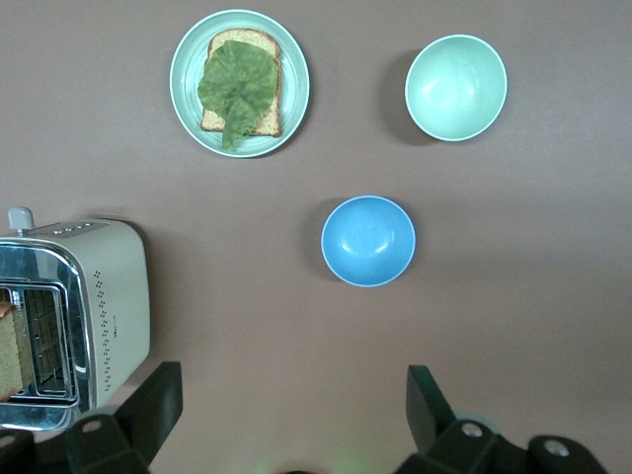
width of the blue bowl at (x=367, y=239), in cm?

Just about 13.8 cm.

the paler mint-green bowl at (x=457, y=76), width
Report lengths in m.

Just about 0.136 m.

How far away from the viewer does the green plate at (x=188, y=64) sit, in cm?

It's about 54.7 cm away.

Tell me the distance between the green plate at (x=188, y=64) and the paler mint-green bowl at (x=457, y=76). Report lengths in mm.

Just about 386 mm.

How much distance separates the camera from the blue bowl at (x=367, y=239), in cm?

The blue bowl at (x=367, y=239) sits about 59.9 cm away.

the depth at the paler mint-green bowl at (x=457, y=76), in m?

Somewhere near 0.541 m.

